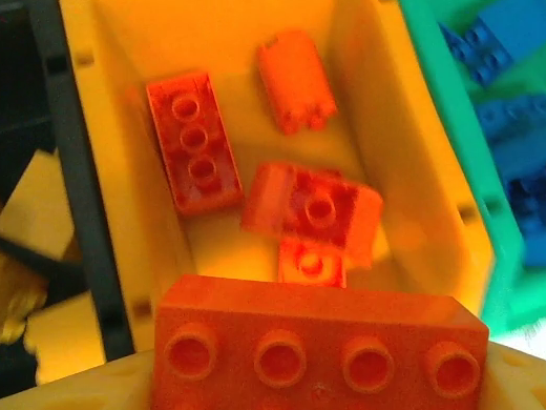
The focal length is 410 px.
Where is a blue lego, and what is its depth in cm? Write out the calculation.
Location: (522, 20)
Edge pixels: (487, 6), (524, 58)
Size in the image = √((524 - 487)² + (58 - 6)²) = 64 px
Actual size ≈ 3.3 cm
Distance from the camera = focal length × actual size / size in the image = 410 × 3.3 / 64 = 21.1 cm
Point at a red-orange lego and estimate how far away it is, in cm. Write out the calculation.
Location: (274, 373)
Edge pixels: (156, 365), (479, 384)
Size in the image = √((479 - 156)² + (384 - 365)²) = 324 px
Actual size ≈ 5.8 cm
Distance from the camera = focal length × actual size / size in the image = 410 × 5.8 / 324 = 7.3 cm
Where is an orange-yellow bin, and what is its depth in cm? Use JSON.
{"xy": [144, 25], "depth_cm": 16.7}
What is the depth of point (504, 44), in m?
0.20
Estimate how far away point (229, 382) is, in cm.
7.3
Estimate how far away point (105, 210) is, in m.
0.13
